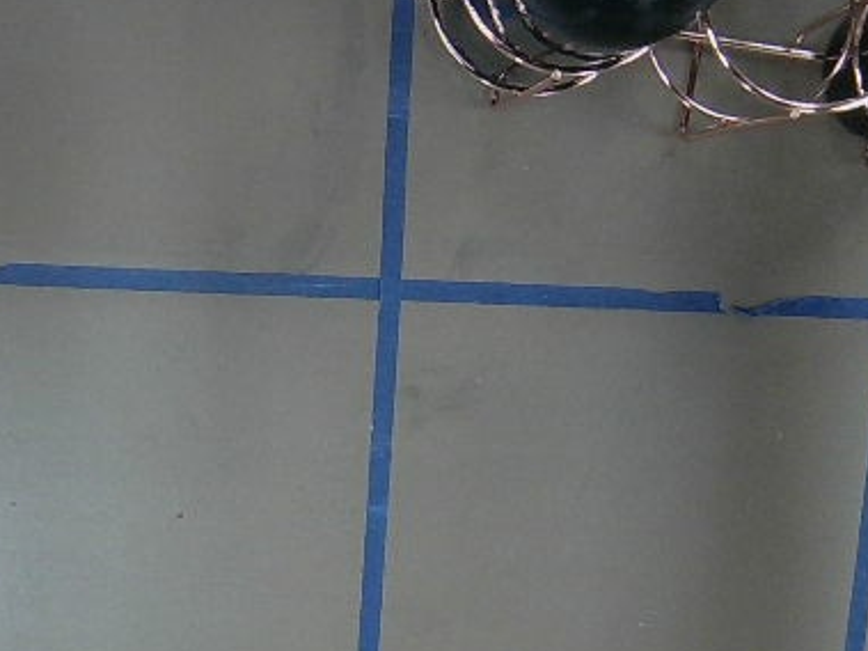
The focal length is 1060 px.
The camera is 48.1 cm above the work surface.
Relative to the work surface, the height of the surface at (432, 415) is 0.0 cm.
